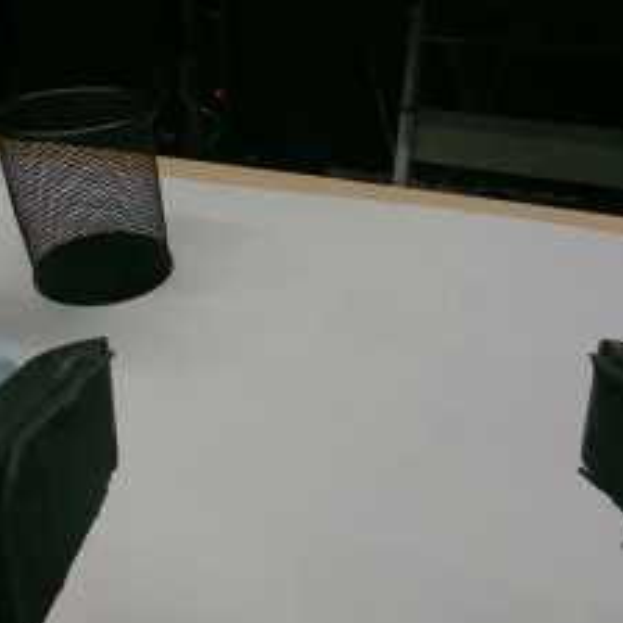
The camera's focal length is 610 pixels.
Not the length, the width: how wide is the cup seen at <73, 132>, in mm? Tell me briefly.
Just about 76 mm.
